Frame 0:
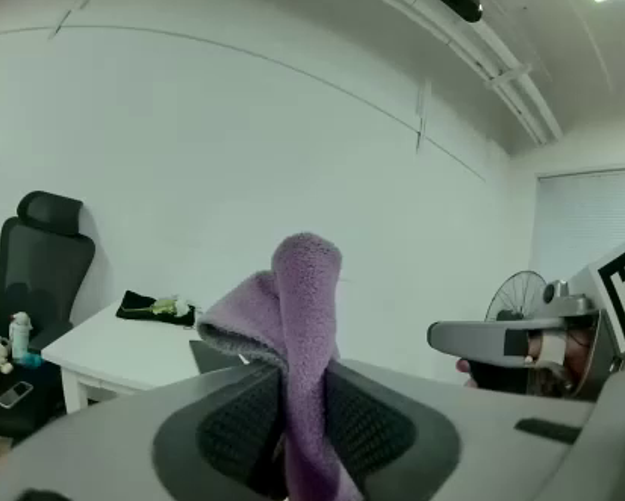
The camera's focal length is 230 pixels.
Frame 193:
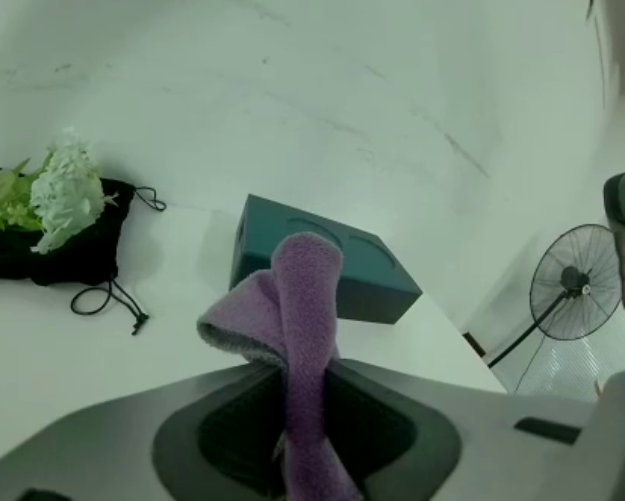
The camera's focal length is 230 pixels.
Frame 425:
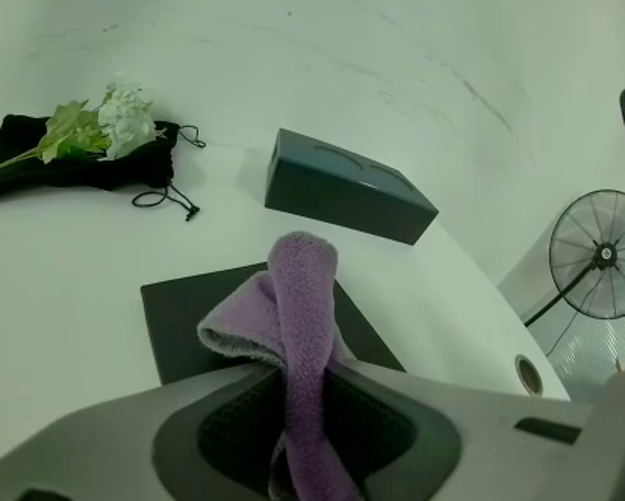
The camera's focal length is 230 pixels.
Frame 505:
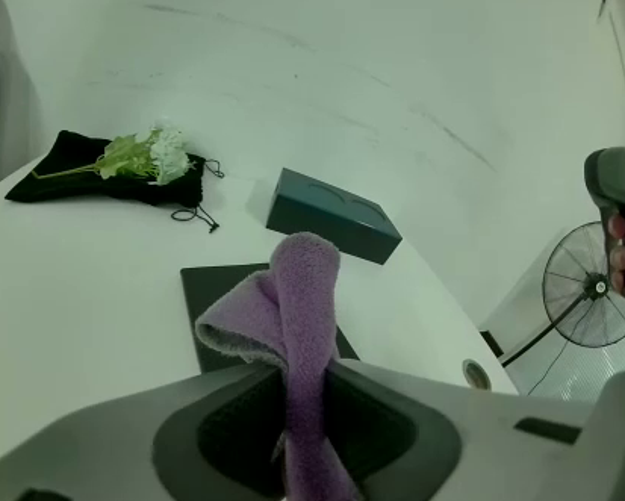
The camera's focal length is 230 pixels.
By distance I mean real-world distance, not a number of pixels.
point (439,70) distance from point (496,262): 103.5 cm
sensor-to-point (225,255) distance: 29.4 cm
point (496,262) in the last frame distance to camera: 104.4 cm
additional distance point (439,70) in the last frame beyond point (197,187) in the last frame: 11.8 cm
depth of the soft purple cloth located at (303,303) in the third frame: 9.9 cm
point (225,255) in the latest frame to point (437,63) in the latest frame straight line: 63.3 cm
